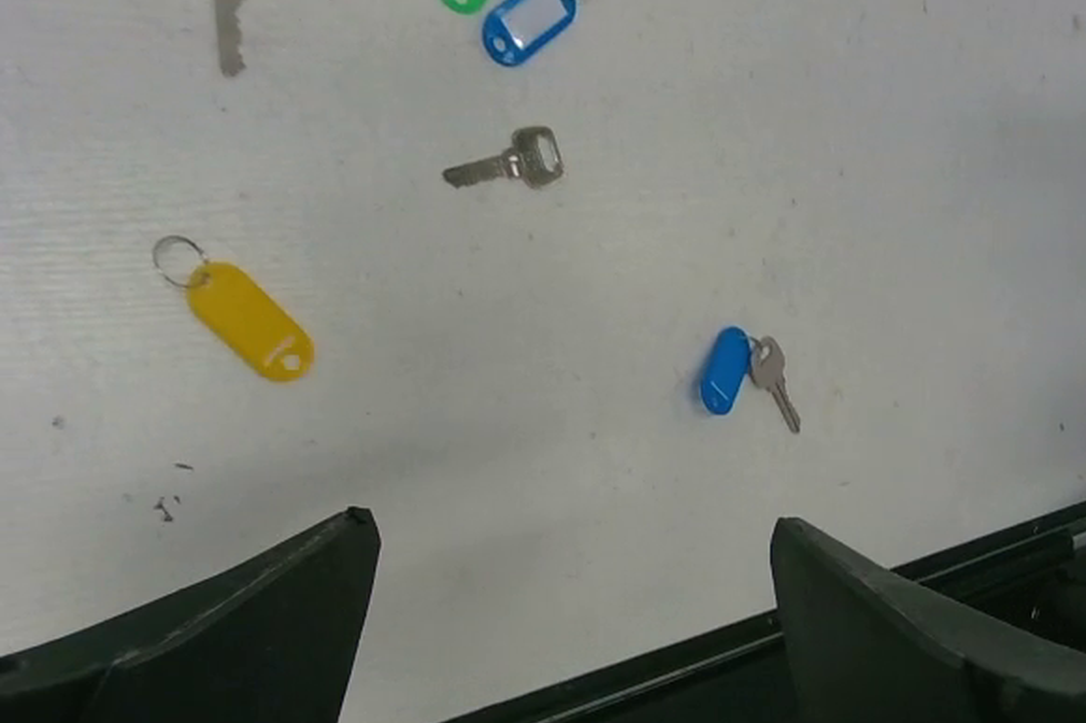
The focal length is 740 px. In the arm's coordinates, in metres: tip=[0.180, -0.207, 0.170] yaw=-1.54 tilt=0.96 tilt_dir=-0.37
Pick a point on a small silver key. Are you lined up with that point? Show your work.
Small silver key: pixel (533, 161)
Spot straight below the gripper: (389, 476)
Gap right in the image ≈ 0.058 m
Gap up in the image ≈ 0.130 m
Image right, in the arm's axes = (cos(yaw), sin(yaw)) = (cos(-1.54), sin(-1.54)) = (0.031, -1.000)
Image up, in the arm's axes = (-sin(yaw), cos(yaw)) = (1.000, 0.031)
Move = gap right × image right + gap up × image up = 0.058 × (0.031, -1.000) + 0.130 × (1.000, 0.031) = (0.132, -0.054) m
Target = tip + move = (0.180, -0.207) + (0.132, -0.054) = (0.312, -0.261) m
Distance to move = √(0.132² + (-0.054)²) = 0.143 m
Lined up (within 0.02 m)? 0.143 ≥ 0.02, so no
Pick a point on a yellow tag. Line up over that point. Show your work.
Yellow tag: pixel (227, 297)
Spot straight below the gripper: (389, 476)
Gap right in the image ≈ -0.057 m
Gap up in the image ≈ 0.064 m
Image right, in the arm's axes = (cos(yaw), sin(yaw)) = (cos(-1.54), sin(-1.54)) = (0.031, -1.000)
Image up, in the arm's axes = (-sin(yaw), cos(yaw)) = (1.000, 0.031)
Move = gap right × image right + gap up × image up = -0.057 × (0.031, -1.000) + 0.064 × (1.000, 0.031) = (0.062, 0.059) m
Target = tip + move = (0.180, -0.207) + (0.062, 0.059) = (0.242, -0.148) m
Distance to move = √(0.062² + 0.059²) = 0.086 m
Lined up to begin with (within 0.02 m)? 0.086 ≥ 0.02, so no
